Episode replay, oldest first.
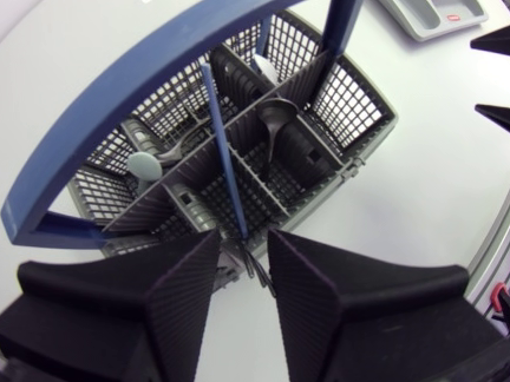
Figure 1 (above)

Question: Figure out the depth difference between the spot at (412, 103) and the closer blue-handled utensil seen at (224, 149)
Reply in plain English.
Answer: Roughly 5.0 in farther from the camera.

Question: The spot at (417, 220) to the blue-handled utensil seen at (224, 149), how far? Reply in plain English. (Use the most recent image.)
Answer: About 9.9 in.

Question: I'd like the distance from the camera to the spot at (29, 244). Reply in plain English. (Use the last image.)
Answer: Depth: 3.3 in.

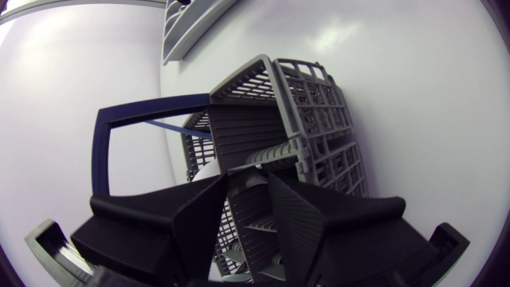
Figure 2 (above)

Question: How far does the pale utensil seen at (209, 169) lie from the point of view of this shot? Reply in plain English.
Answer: I'd estimate 5.8 in.

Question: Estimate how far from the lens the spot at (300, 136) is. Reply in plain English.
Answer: Looks like 3.6 in.

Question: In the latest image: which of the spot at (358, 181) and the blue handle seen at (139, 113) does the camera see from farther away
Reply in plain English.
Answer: The spot at (358, 181) is further away.

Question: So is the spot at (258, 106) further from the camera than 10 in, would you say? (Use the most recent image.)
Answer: No.

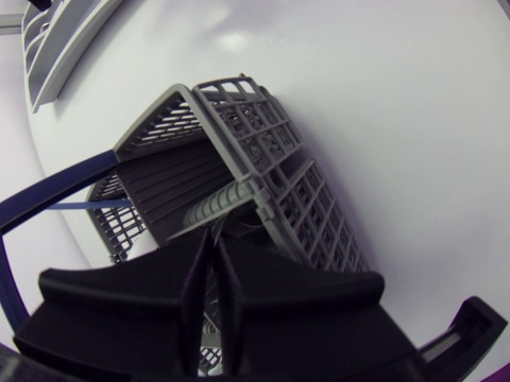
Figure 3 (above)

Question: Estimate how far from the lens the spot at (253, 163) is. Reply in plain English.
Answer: I'd say 3.7 in.

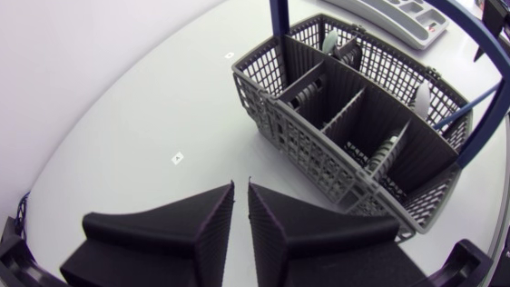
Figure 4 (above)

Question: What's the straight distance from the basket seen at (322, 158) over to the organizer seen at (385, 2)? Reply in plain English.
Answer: The distance is about 19.0 in.

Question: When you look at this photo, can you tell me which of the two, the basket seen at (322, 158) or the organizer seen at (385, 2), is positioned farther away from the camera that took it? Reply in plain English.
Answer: The organizer is further away.

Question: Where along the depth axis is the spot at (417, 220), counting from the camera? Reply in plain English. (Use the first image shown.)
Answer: Estimated at 11.1 in.

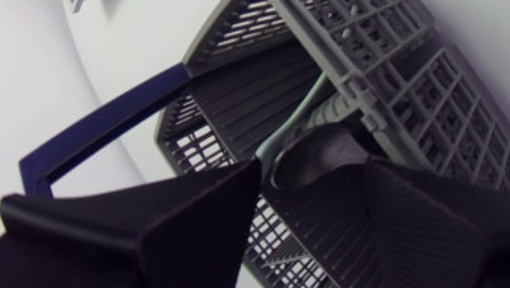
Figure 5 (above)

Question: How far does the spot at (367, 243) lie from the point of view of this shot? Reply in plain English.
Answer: Around 6.2 in.

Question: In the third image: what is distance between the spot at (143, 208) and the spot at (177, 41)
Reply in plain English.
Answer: Straight line: 7.3 in.

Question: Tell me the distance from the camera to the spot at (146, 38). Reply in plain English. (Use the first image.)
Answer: Estimated at 2.7 in.

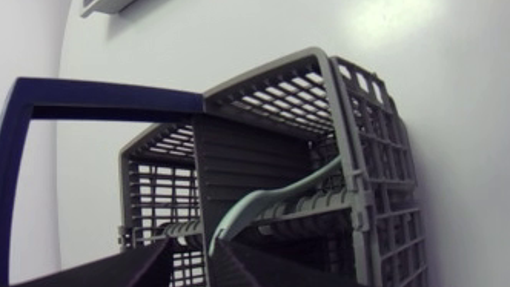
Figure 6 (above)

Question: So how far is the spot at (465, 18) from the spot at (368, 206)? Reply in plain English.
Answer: Roughly 6.6 in.

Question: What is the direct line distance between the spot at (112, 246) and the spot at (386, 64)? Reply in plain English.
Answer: 15.8 in or so.

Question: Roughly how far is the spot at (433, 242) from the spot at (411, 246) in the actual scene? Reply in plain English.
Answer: Approximately 2.8 in.

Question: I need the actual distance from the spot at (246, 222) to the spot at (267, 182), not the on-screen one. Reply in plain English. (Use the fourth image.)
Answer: roughly 2.2 in

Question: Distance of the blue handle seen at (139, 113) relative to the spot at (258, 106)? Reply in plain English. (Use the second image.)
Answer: About 4.3 in, straight-line.

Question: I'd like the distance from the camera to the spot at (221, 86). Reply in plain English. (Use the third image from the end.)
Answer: Estimated at 13.9 in.

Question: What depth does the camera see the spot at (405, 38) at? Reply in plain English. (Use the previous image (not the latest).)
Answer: The spot at (405, 38) sits about 5.2 in away.

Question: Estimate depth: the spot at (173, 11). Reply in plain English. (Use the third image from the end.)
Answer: I'd say 19.0 in.

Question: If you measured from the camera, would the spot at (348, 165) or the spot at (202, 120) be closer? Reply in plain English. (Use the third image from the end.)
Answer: The nearer one is the spot at (348, 165).

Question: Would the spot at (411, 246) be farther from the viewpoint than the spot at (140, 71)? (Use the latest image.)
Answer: No.

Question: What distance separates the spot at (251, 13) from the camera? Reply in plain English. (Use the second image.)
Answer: I'd say 10.3 in.

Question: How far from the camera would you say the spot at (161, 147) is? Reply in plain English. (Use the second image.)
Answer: 26.1 in from the camera.

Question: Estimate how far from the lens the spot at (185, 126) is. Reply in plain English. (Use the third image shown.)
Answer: Its depth is about 5.5 in.

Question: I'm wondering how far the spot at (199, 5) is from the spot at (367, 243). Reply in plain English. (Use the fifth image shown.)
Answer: 10.3 in

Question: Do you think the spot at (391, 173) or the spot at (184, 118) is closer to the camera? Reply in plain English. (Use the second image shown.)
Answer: The spot at (391, 173) is nearer the lens.

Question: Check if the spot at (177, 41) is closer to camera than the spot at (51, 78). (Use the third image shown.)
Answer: Yes.

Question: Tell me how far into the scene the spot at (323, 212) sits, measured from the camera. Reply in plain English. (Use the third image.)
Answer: I'd estimate 5.3 in.

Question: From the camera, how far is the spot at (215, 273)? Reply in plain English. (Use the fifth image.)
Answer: 3.0 in, roughly.

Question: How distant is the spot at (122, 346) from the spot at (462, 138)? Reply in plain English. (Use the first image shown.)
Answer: ~16.5 in

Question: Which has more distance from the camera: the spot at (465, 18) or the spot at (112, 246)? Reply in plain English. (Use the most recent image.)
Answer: The spot at (112, 246) is the more distant one.

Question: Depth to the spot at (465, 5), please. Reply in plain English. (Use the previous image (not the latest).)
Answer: It's about 6.0 in away.

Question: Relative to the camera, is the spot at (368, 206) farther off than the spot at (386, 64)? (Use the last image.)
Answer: No.

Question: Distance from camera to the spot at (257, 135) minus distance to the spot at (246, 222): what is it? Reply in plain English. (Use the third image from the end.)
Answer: Roughly 2.2 in farther from the camera.

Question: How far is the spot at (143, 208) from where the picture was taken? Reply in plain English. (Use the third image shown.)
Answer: Close to 4.9 in.

